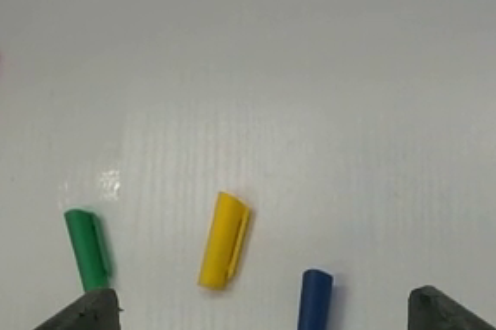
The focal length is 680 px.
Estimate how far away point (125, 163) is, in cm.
32.6
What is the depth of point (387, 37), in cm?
29.0
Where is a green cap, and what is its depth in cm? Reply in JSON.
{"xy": [85, 228], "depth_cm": 31.6}
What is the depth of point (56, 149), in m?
0.343
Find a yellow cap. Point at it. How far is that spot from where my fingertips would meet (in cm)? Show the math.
Where the fingertips would meet: at (261, 302), depth ≈ 15.0 cm
Yellow cap: at (230, 213), depth ≈ 29.0 cm
Ahead = object depth − fingertip depth = 29.0 − 15.0 = 14.0 cm
Right of the fingertips ≈ -1.4 cm
Down from the fingertips ≈ -2.3 cm
Total distance = √(ahead² + right² + down²) = √(14.0² + (-1.4)² + (-2.3)²) = 14.3 cm
